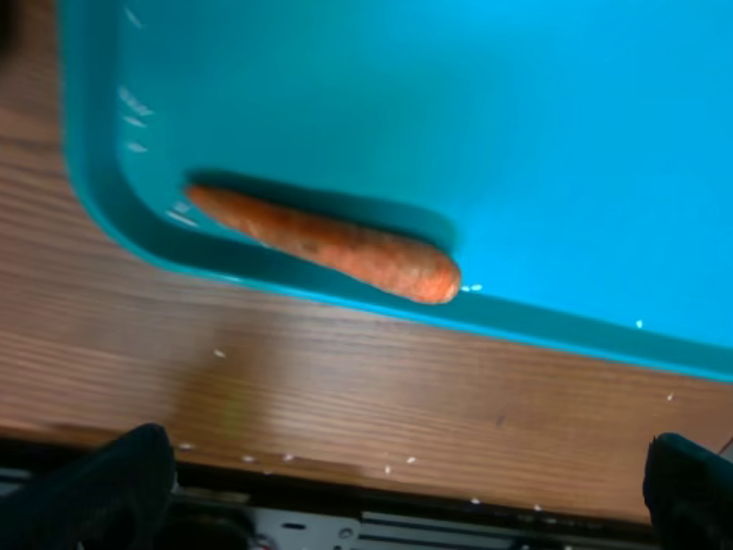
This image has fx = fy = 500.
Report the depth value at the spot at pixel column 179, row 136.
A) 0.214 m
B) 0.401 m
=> A
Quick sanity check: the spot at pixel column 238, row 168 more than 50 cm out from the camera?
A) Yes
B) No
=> B
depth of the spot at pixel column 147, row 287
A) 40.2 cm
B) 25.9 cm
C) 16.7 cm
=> B
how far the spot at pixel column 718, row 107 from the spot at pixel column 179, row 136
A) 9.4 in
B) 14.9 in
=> A
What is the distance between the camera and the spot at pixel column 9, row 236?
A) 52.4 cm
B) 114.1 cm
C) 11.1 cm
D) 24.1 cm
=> D
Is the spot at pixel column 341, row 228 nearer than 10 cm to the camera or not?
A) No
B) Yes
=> A
